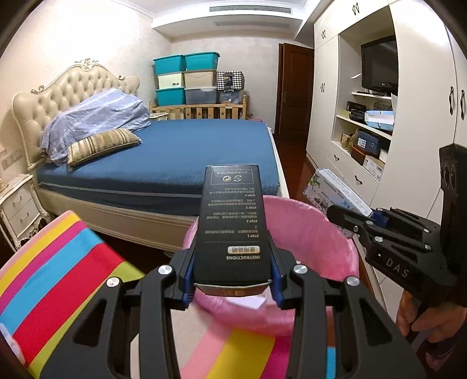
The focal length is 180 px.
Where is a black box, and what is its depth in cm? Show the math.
Position in the image: (232, 224)
Endpoints: (197, 229), (268, 231)
Apparent size = √((268 − 197)² + (231 − 229)²) = 71 px
Real size ≈ 3.9 cm
Depth = focal length × real size ÷ apparent size = 180 × 3.9 ÷ 71 = 9.9 cm
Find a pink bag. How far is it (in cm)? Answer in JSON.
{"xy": [306, 230], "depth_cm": 30.7}
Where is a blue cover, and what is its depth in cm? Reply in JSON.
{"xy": [175, 157], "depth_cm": 90.1}
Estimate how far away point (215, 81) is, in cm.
266.0
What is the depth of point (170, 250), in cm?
87.2
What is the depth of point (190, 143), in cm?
111.9
